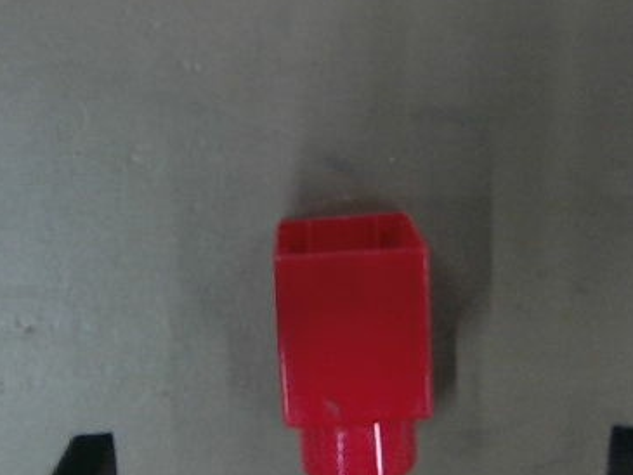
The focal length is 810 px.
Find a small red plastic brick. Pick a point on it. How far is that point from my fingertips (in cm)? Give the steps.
Where the fingertips would meet: pixel (357, 448), depth ≈ 16.0 cm
Small red plastic brick: pixel (351, 271), depth ≈ 16.2 cm
Ahead = object depth - fingertip depth = 16.2 - 16.0 = 0.2 cm
Right of the fingertips ≈ -0.1 cm
Down from the fingertips ≈ -3.5 cm
Total distance = √(ahead² + right² + down²) = √(0.2² + (-0.1)² + (-3.5)²) = 3.5 cm
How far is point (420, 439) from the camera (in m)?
0.203
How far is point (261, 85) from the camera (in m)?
0.187
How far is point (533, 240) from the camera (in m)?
0.194
